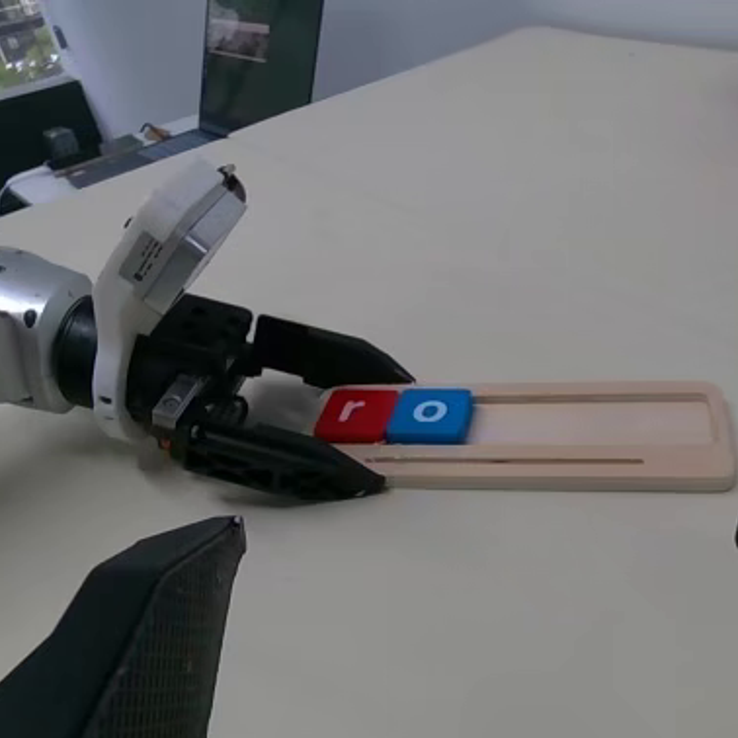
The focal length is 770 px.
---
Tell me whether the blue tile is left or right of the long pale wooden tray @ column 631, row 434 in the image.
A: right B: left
B: left
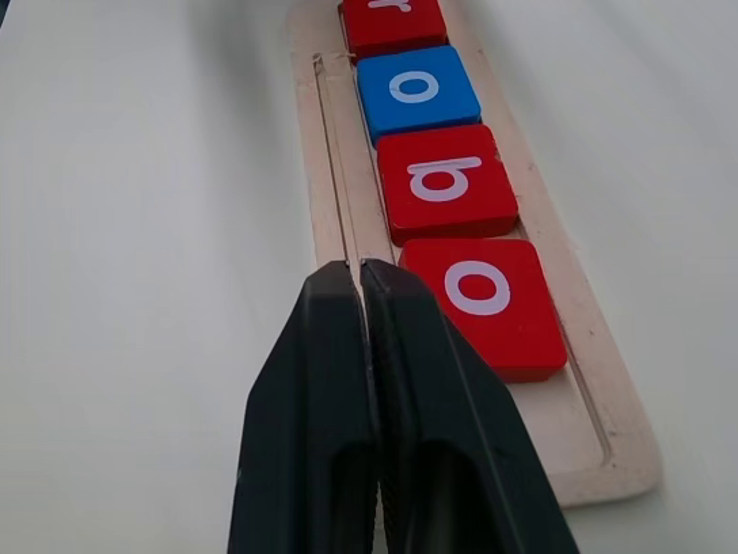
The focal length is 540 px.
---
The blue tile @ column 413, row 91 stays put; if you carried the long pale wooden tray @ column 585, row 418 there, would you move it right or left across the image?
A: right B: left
B: left
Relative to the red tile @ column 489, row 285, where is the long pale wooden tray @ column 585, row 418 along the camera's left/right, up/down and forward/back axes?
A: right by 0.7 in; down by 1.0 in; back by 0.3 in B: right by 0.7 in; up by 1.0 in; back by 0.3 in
A: right by 0.7 in; down by 1.0 in; back by 0.3 in
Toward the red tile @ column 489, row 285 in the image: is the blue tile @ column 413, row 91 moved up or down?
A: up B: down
B: down
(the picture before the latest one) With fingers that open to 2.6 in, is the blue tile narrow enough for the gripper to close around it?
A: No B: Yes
B: Yes
